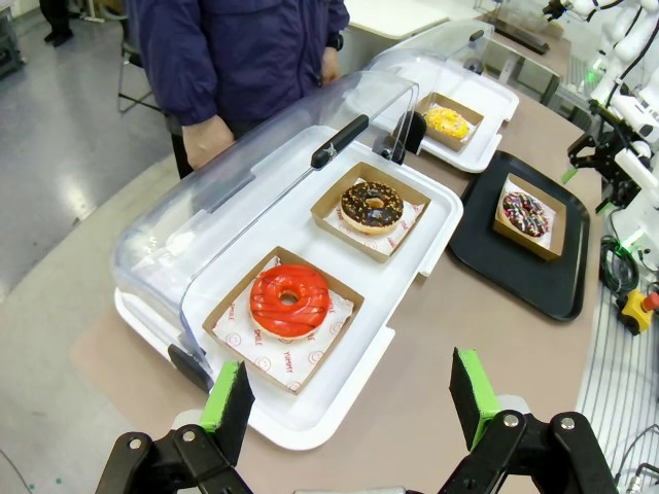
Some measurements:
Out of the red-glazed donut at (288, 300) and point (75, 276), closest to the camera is the red-glazed donut at (288, 300).
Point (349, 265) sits 50.5 cm from the camera.
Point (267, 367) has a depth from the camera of 40.8 cm.
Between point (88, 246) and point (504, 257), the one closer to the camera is point (504, 257).
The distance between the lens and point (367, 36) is 101.8 cm.
